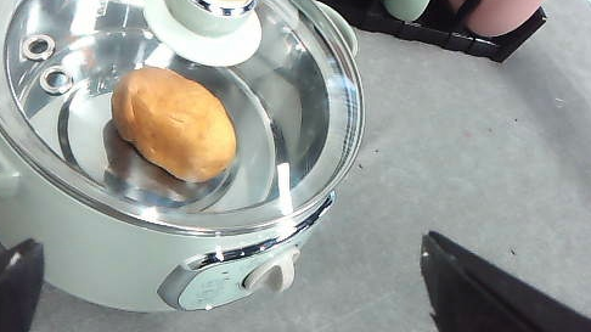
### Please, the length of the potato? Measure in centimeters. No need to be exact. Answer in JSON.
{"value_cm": 9}

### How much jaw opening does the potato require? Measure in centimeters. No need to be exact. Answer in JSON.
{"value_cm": 6}

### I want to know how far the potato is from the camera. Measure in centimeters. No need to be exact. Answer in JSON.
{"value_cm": 36}

